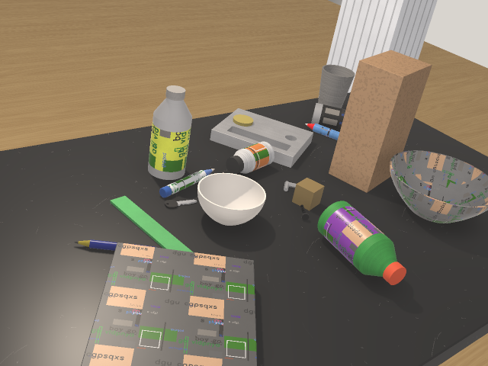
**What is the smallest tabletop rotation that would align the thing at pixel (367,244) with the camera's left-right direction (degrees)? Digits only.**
60

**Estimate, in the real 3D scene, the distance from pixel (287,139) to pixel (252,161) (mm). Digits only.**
143

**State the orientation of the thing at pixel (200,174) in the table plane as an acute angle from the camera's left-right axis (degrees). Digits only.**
53

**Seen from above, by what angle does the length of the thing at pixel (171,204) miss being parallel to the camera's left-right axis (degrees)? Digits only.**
26

